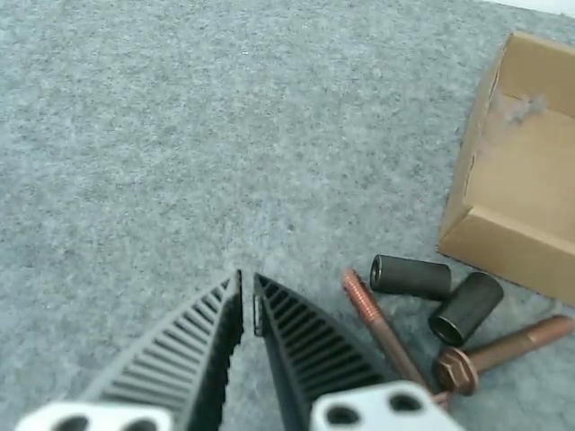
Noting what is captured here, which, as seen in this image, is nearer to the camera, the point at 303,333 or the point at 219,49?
the point at 303,333

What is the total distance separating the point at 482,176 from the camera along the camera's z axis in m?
0.235

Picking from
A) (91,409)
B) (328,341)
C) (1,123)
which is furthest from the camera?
(1,123)

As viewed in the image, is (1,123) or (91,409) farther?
(1,123)

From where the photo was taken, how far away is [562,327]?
0.607 feet

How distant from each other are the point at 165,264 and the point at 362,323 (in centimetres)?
9.9

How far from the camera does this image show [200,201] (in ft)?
0.722

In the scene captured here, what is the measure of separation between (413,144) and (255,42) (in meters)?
0.137

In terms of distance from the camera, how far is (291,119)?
0.254 m

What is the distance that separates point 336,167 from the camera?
0.235m

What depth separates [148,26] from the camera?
0.300 m

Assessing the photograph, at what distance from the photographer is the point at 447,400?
16.6 cm

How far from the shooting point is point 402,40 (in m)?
0.300

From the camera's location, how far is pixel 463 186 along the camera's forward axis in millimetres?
203

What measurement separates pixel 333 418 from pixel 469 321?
12.7 centimetres

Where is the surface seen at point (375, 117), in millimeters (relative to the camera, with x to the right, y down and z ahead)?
(56, -65, 258)

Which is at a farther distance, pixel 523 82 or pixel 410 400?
pixel 523 82

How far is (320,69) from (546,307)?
19.7 centimetres

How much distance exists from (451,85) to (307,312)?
0.751ft

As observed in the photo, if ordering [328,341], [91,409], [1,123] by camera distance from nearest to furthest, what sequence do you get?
1. [91,409]
2. [328,341]
3. [1,123]

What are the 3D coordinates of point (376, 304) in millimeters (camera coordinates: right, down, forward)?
(40, 39, 182)

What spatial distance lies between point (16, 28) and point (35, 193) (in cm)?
16.1

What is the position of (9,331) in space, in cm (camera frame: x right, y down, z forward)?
(-12.3, 5.0, 17.9)
